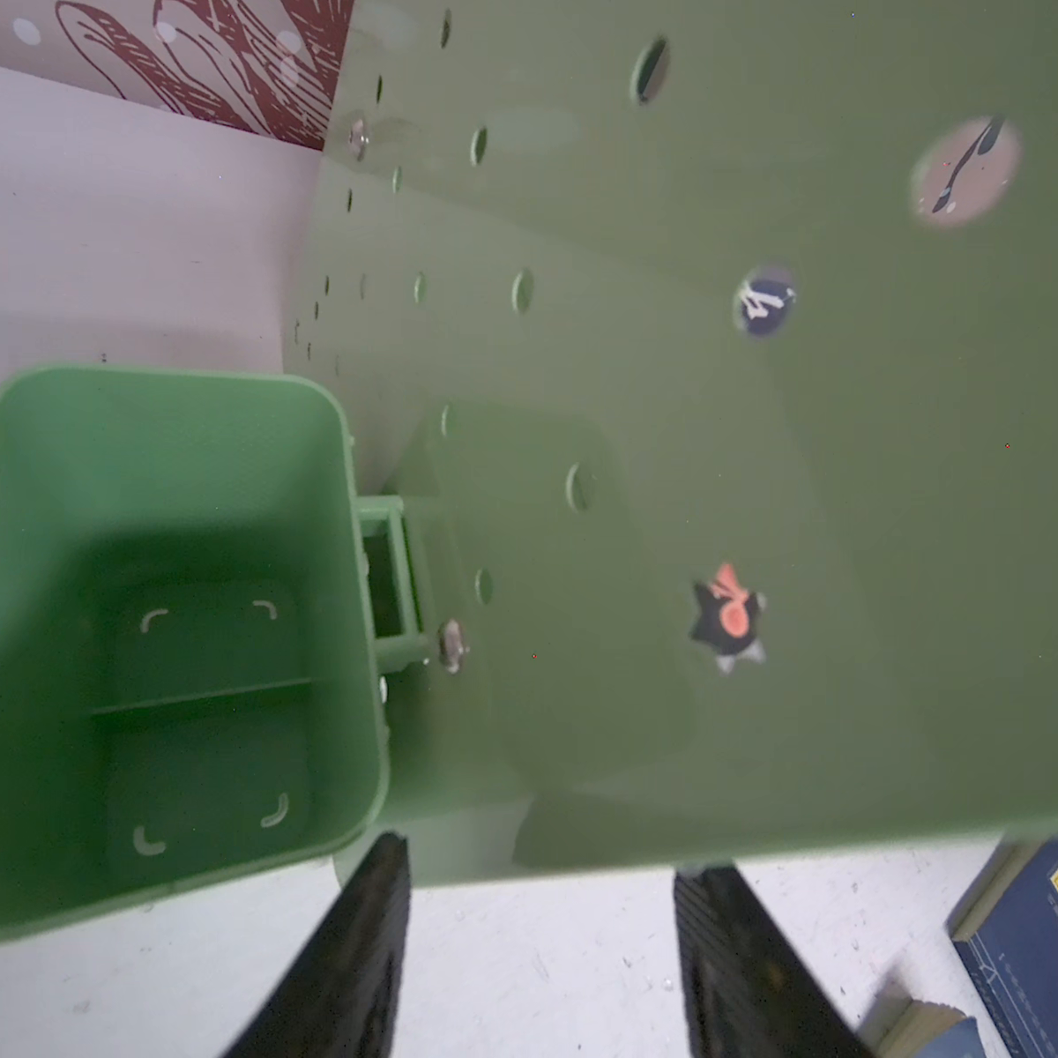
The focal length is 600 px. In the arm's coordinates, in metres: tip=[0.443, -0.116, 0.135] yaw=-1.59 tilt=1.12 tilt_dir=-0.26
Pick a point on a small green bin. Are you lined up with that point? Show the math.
Small green bin: pixel (159, 740)
Going straight down, the gripper lands at: (357, 905)
Gap right in the image ≈ -0.066 m
Gap up in the image ≈ 0.037 m
Image right, in the arm's axes = (cos(yaw), sin(yaw)) = (cos(-1.59), sin(-1.59)) = (-0.019, -1.000)
Image up, in the arm's axes = (-sin(yaw), cos(yaw)) = (1.000, -0.019)
Move = gap right * image right + gap up * image up = -0.066 * (-0.019, -1.000) + 0.037 * (1.000, -0.019) = (0.038, 0.065) m
Target = tip + move = (0.443, -0.116) + (0.038, 0.065) = (0.481, -0.051) m
Length of the move = sqrt(0.038^2 + 0.065^2) = 0.075 m
Lined up (within 0.02 m)? 0.075 >= 0.02, so no
